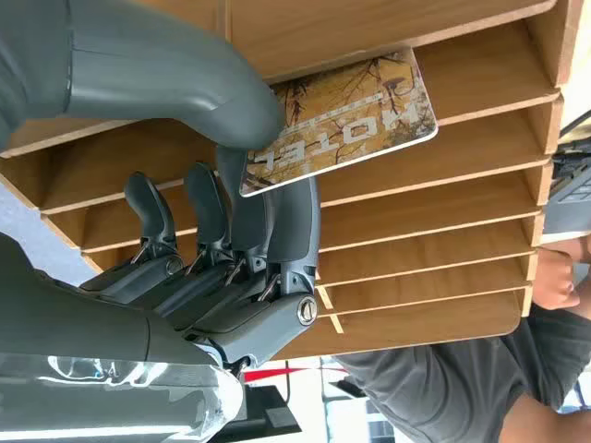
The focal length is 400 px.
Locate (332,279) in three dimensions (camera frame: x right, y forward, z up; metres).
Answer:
(0.019, 0.203, -0.030)

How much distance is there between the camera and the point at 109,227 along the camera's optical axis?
0.191 meters

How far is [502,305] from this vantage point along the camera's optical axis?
0.228m

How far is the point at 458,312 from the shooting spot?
0.233 metres

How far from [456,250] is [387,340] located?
0.246ft

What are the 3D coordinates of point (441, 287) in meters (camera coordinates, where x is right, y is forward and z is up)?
(0.079, 0.213, -0.036)

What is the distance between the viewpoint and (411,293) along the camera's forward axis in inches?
8.46

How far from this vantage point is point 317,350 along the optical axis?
244 mm

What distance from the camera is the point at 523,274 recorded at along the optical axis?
8.10 inches

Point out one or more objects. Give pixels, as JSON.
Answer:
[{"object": "card", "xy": [342, 121]}, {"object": "wooden slotted box", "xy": [453, 232]}]

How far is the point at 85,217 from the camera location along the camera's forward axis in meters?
0.195

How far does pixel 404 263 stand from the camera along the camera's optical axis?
197 mm
